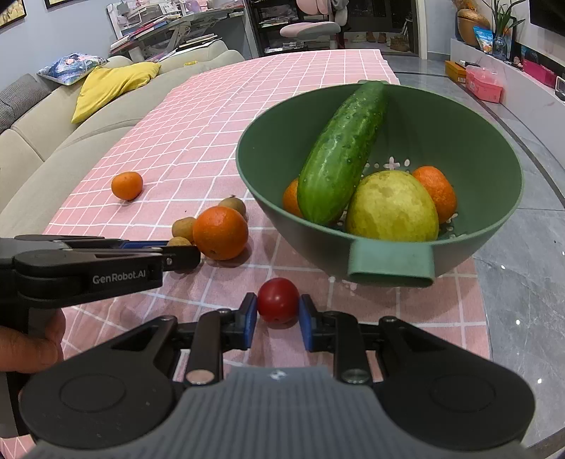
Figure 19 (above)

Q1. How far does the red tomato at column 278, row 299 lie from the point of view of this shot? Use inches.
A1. 5.4 inches

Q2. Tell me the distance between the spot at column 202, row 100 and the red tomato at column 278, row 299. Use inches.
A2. 22.5 inches

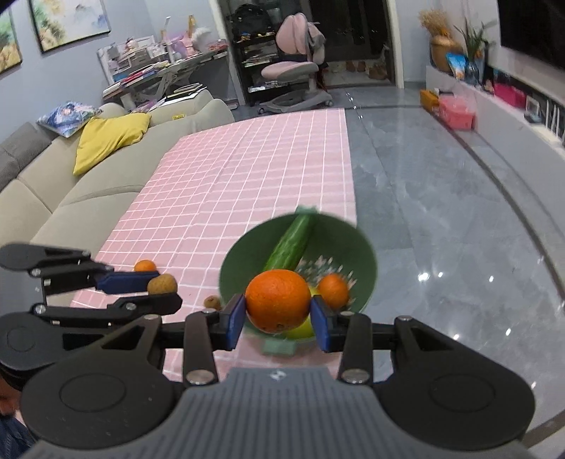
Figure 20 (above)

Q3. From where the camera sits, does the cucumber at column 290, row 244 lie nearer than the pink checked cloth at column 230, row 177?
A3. Yes

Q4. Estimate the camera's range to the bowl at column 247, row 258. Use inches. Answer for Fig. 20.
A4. 14.9 inches

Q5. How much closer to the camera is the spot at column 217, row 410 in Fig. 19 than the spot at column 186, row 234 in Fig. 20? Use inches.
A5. 19.4 inches

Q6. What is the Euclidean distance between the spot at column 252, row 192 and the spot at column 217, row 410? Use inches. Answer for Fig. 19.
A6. 4.1 inches

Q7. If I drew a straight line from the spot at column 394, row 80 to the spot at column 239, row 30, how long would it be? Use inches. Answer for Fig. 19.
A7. 96.5 inches

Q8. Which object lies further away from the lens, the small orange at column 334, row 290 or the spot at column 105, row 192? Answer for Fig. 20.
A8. The spot at column 105, row 192

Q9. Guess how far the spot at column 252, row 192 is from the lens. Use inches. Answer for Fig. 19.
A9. 5.2 inches

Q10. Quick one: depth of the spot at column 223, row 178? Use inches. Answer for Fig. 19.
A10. 11.5 inches

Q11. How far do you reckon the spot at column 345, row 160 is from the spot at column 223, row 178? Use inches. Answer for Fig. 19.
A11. 6.8 inches

